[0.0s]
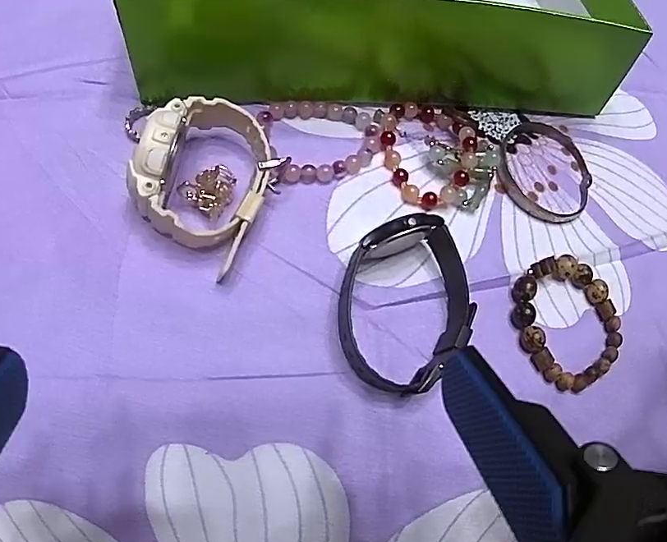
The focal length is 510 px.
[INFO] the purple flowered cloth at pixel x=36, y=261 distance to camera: 199 millimetres.
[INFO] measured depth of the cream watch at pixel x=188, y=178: 226 millimetres.
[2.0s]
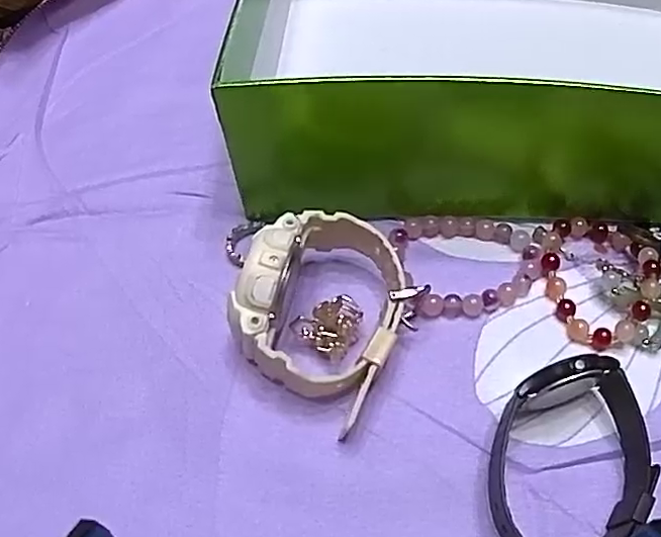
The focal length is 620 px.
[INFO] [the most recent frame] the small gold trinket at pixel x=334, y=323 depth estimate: 225 millimetres.
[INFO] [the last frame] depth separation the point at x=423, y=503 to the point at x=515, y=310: 41 millimetres.
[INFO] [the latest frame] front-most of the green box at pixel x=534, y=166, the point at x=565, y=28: The green box at pixel x=534, y=166.
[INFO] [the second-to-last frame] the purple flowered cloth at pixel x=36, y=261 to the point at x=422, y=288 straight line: 174 millimetres.
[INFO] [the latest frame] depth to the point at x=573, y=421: 204 millimetres.
